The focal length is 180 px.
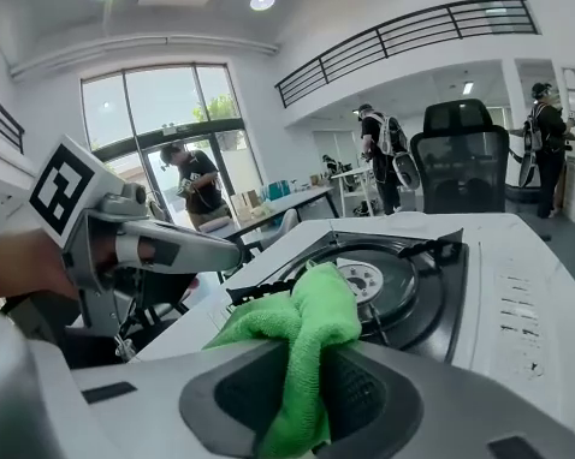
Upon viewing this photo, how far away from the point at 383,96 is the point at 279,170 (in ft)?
10.49

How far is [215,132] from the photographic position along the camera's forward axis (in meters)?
3.98

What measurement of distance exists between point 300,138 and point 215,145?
2.46 metres

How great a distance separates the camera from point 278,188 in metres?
3.70

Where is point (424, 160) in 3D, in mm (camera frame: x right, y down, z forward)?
(709, -384, 782)

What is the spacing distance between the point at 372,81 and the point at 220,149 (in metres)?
3.61

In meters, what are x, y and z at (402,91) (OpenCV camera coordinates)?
(2.510, -3.237, 3.162)

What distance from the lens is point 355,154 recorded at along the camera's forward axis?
243.69 inches

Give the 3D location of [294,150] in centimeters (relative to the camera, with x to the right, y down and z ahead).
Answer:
(16.1, -226.3, 504.0)

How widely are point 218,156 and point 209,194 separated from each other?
2665mm

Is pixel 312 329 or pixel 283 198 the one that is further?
pixel 283 198

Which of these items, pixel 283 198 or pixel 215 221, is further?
pixel 283 198

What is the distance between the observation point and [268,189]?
3.61m

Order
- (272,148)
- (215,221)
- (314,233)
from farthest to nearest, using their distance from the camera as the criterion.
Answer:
(272,148), (215,221), (314,233)

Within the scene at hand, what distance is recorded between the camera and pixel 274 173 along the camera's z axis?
4703 mm

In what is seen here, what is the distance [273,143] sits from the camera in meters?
4.62

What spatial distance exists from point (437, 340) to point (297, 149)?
5.58m

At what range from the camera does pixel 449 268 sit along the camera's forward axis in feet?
0.46

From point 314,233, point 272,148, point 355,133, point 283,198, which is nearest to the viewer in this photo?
point 314,233

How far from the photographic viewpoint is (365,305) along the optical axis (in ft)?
0.48

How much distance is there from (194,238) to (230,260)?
3.8 cm

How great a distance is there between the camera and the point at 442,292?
0.391ft

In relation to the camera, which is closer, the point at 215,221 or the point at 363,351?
the point at 363,351
